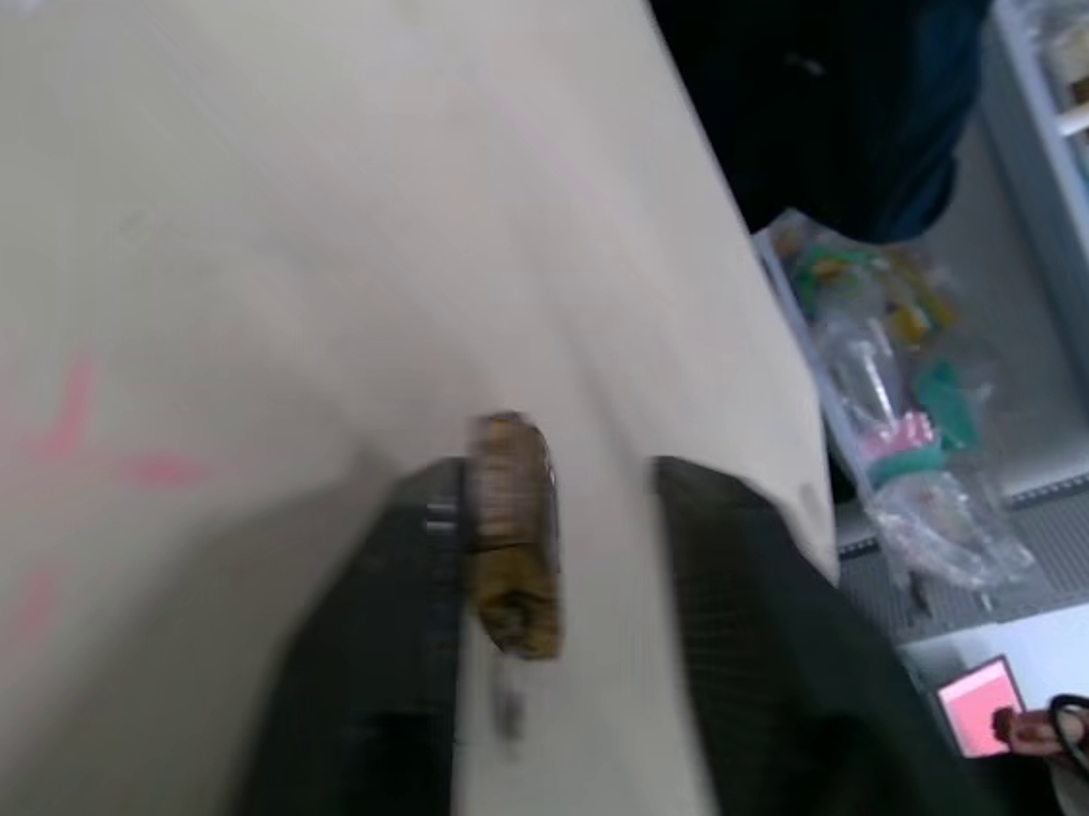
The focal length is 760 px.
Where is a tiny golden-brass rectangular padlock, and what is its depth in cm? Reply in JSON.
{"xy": [512, 555], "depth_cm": 9.2}
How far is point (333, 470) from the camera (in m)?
0.09
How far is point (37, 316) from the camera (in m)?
0.07
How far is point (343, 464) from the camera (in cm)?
9.4
